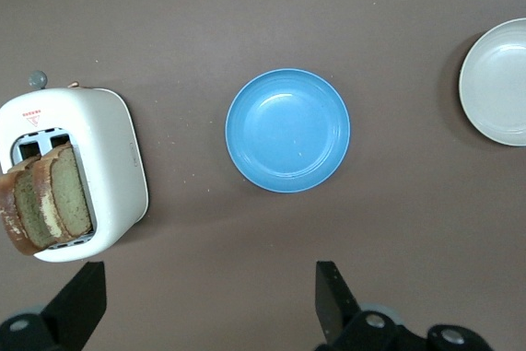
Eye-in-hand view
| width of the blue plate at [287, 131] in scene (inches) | 7.9 |
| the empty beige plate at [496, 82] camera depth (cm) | 56.8 |
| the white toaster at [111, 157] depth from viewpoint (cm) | 47.9 |
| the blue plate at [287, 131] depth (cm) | 58.7 |
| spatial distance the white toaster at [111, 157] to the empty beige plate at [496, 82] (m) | 0.604 |
